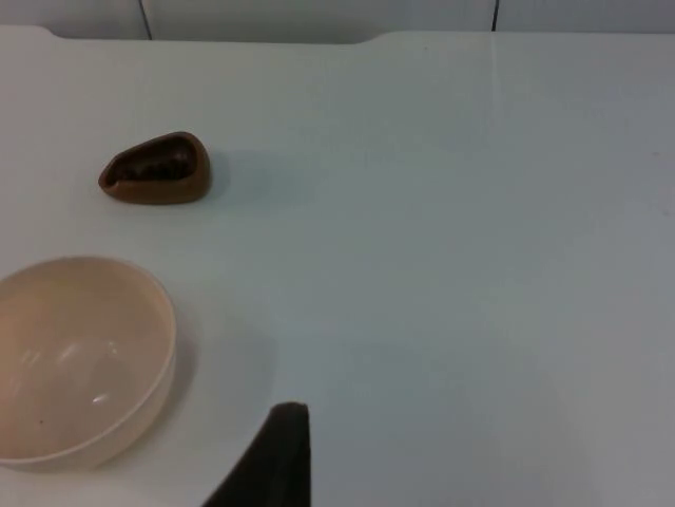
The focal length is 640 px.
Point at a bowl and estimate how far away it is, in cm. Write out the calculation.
Position in the image: (79, 358)
Edges: (88, 257), (88, 467)
Size in the image = 467 - 257 = 210 px
True size ≈ 13.8 cm
Distance = focal length × true size / size in the image = 640 × 13.8 / 210 = 42.1 cm
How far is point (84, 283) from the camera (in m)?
0.443
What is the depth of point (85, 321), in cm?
45.9
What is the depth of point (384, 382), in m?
0.440
